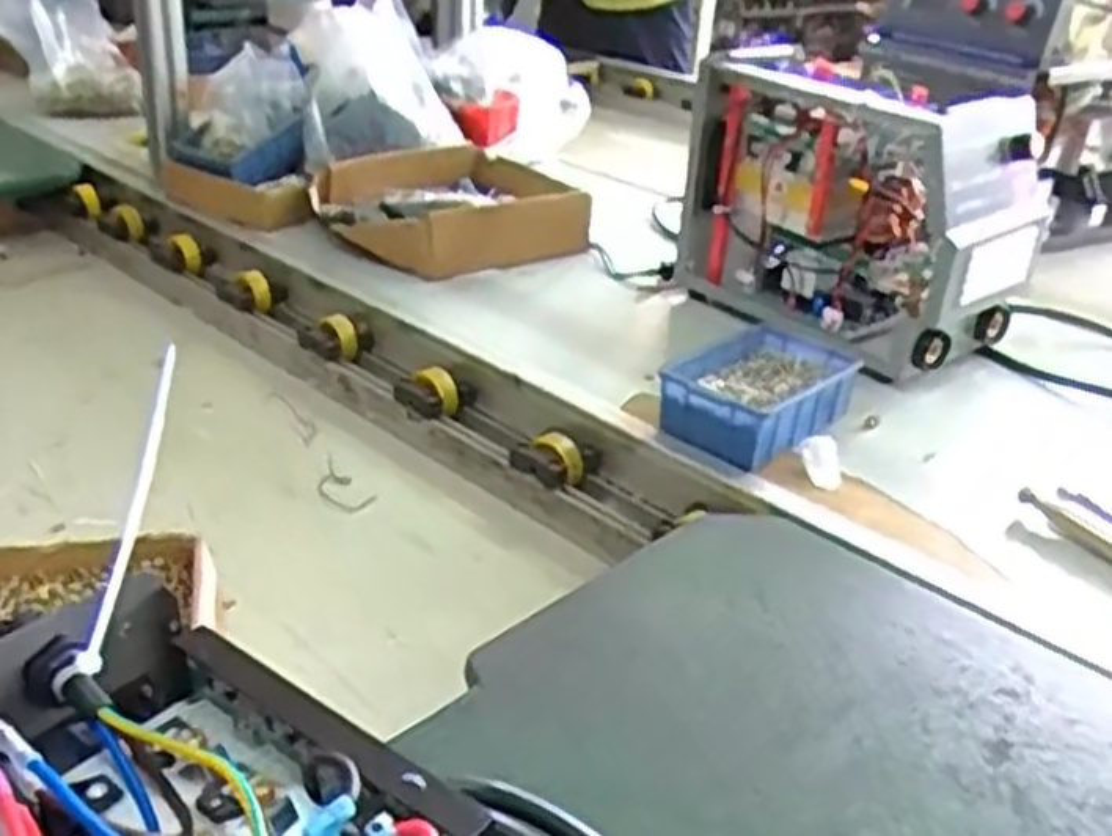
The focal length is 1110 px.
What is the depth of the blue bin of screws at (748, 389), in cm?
86.5
